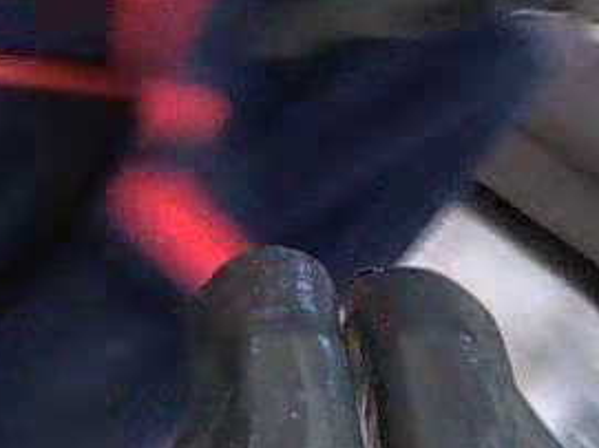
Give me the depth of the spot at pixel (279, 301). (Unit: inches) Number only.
3.0

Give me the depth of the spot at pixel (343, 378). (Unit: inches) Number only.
2.8

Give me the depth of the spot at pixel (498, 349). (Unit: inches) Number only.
3.0

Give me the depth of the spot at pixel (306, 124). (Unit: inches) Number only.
9.3

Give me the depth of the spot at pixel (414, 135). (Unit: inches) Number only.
9.5

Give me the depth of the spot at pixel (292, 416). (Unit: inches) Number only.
2.6

